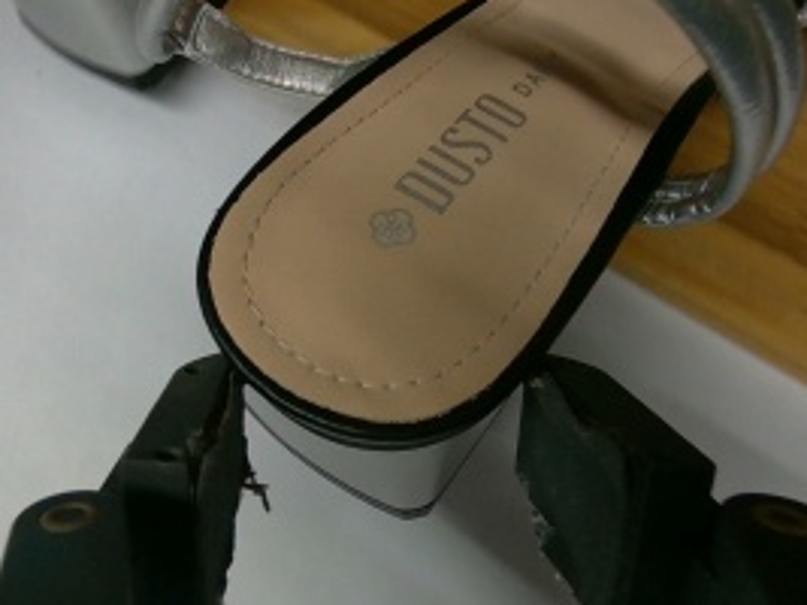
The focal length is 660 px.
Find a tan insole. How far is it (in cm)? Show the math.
Pixel: (403, 237)
Opposite edges: (364, 92), (560, 289)
Apparent size = √((560 - 364)² + (289 - 92)²) = 278 px
Actual size ≈ 3.7 cm
Distance = focal length · actual size / apparent size = 660 · 3.7 / 278 = 8.8 cm
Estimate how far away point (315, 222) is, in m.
0.084
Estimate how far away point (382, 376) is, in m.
0.077
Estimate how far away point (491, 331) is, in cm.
7.9
